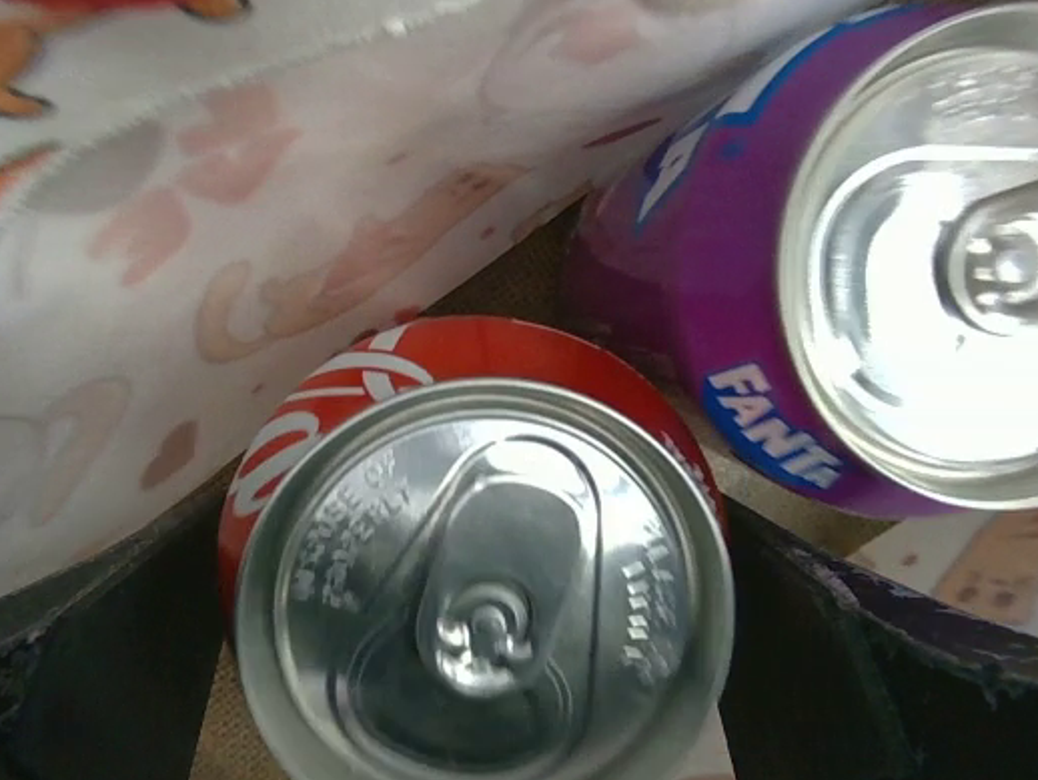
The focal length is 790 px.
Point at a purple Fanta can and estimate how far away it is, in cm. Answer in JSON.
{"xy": [852, 255], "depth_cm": 8.6}
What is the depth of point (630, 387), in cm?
9.5
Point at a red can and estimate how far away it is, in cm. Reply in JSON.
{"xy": [421, 351], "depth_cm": 9.5}
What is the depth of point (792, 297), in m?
0.086
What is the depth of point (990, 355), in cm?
8.9
